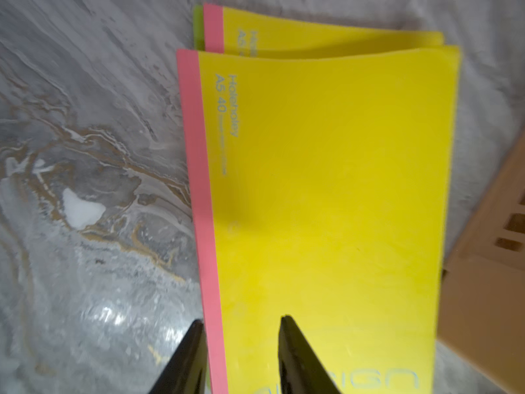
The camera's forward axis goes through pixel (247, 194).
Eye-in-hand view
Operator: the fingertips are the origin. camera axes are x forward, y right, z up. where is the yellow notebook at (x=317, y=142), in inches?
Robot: (1.1, 1.6, 3.2)
